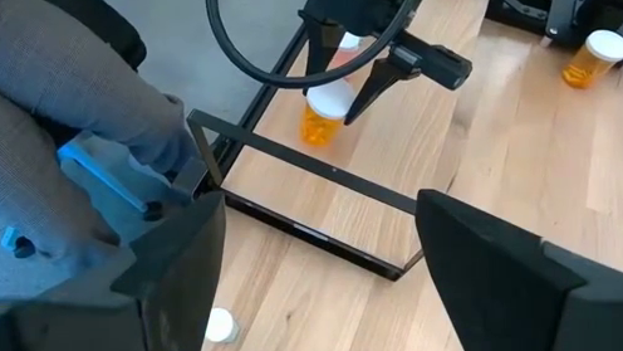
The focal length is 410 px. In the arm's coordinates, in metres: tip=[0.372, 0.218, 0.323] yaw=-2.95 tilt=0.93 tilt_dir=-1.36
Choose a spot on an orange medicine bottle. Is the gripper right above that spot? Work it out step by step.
Orange medicine bottle: at (319, 127)
Where the gripper would land: (311, 342)
Offset right in the picture ≈ 0.012 m
Offset up in the picture ≈ 0.183 m
Picture right, in the arm's axes = (cos(yaw), sin(yaw)) = (cos(-2.95), sin(-2.95)) = (-0.982, -0.190)
Picture up, in the arm's axes = (-sin(yaw), cos(yaw)) = (0.190, -0.982)
Move = offset right * picture right + offset up * picture up = 0.012 * (-0.982, -0.190) + 0.183 * (0.190, -0.982) = (0.023, -0.182) m
Goal = tip + move = (0.372, 0.218) + (0.023, -0.182) = (0.395, 0.036) m
Distance to move = sqrt(0.023^2 + (-0.182)^2) = 0.183 m
Lined up (within 0.02 m)? 0.183 >= 0.02, so no
